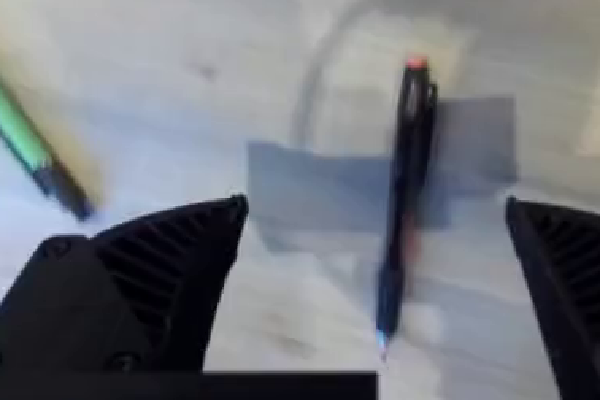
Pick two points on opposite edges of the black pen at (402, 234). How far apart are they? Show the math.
Real size ≈ 13.6 cm
Edge pixels: (391, 339), (422, 57)
Size in the image = √((422 − 391)² + (339 − 57)²) = 284 px
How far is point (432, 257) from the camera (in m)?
0.279
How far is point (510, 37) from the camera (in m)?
0.250
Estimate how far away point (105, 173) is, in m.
0.286
